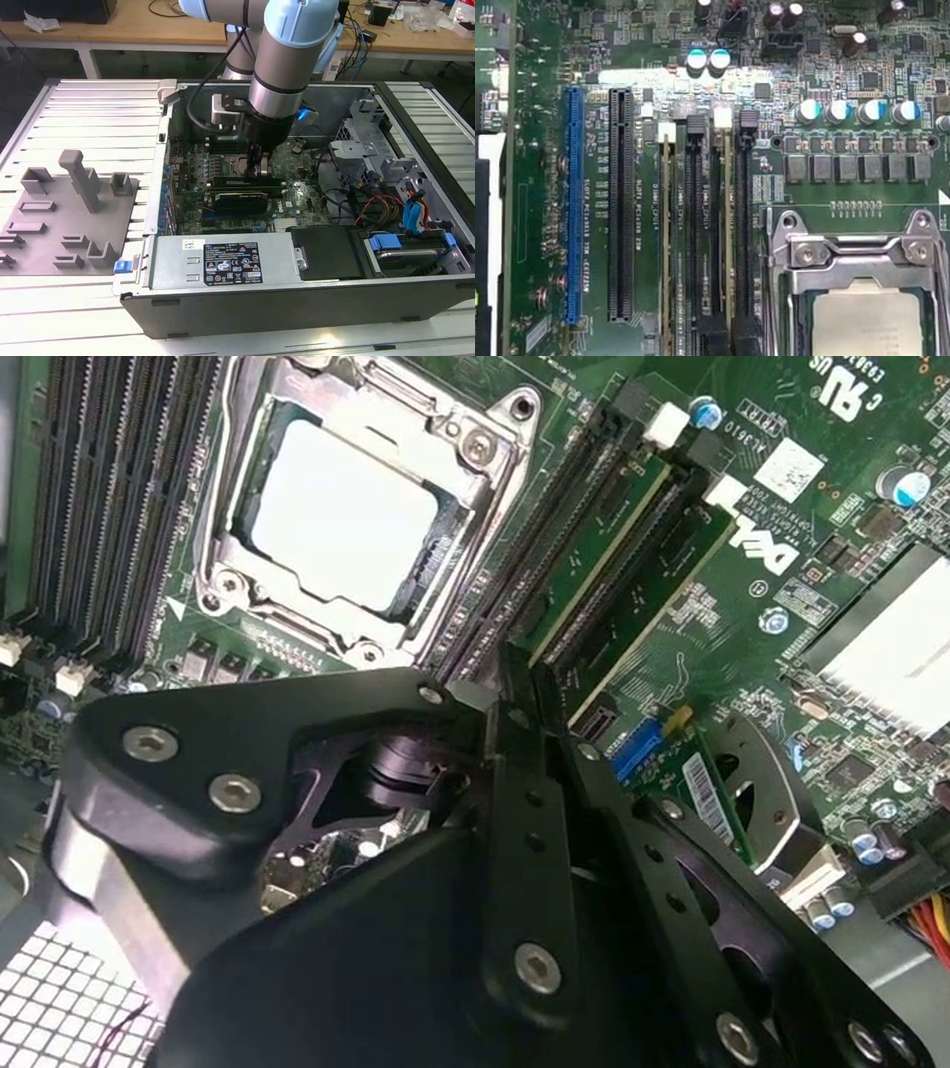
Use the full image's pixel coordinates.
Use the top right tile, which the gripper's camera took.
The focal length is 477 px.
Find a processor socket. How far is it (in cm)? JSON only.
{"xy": [869, 323], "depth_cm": 18.4}
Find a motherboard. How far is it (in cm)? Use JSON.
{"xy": [844, 53], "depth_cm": 19.8}
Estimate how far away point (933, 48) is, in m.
0.202
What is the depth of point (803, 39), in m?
0.199
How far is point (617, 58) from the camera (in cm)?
19.5
